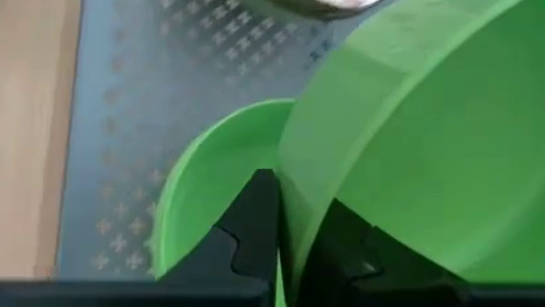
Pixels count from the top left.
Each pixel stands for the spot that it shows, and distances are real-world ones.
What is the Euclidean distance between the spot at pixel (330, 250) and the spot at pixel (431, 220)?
9.5cm.
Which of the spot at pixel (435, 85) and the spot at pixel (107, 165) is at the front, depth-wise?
The spot at pixel (435, 85).
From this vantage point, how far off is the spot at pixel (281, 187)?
9.3cm.
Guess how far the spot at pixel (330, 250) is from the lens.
6.9cm.
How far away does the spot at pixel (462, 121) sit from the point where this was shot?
13.4cm.
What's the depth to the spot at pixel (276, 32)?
26.4cm.
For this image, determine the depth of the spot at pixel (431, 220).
15.3cm.
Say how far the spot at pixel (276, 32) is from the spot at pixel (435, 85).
15.9cm.
